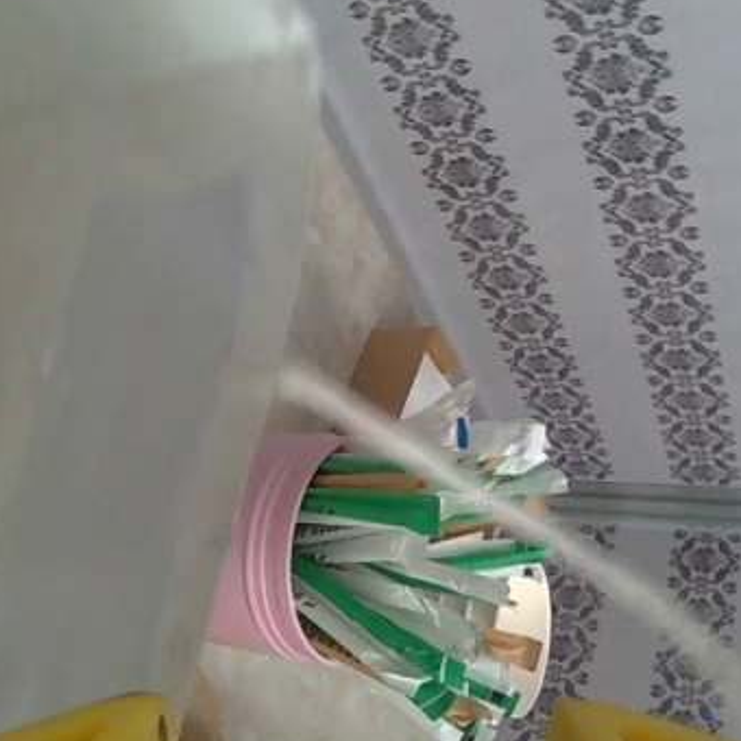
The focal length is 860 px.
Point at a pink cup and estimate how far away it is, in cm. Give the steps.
Pixel: (256, 613)
Edges: (264, 652), (285, 435)
Size in pixels = sqrt((285 - 264)**2 + (652 - 435)**2) = 218 px
Actual size ~ 9.3 cm
Depth = focal length * actual size / size in pixels = 860 * 9.3 / 218 = 36.7 cm
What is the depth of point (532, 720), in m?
0.88
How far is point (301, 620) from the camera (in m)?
0.35
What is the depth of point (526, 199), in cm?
69.2
